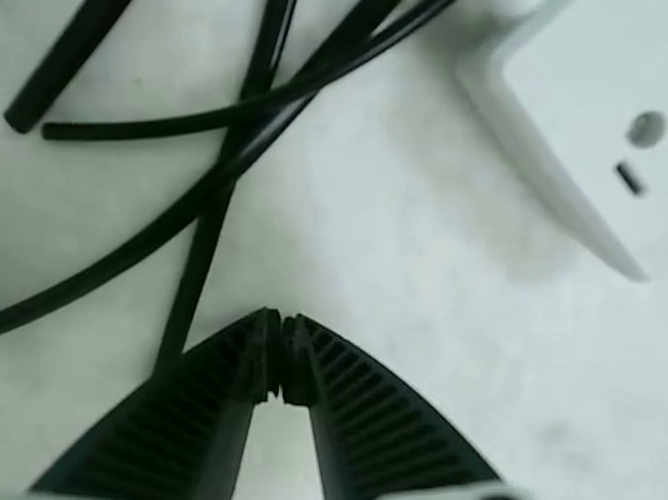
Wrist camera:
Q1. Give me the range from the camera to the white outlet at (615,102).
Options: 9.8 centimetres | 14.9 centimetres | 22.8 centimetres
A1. 9.8 centimetres

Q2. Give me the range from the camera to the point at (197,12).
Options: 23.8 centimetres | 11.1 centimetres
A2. 11.1 centimetres

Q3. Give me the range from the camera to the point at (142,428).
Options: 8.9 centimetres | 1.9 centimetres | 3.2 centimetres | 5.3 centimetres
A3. 8.9 centimetres

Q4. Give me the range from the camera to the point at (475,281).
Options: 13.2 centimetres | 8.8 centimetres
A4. 13.2 centimetres

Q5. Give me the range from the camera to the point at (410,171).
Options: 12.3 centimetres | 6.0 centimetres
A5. 12.3 centimetres

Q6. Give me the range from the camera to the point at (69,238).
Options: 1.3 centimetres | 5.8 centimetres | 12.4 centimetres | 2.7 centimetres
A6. 12.4 centimetres

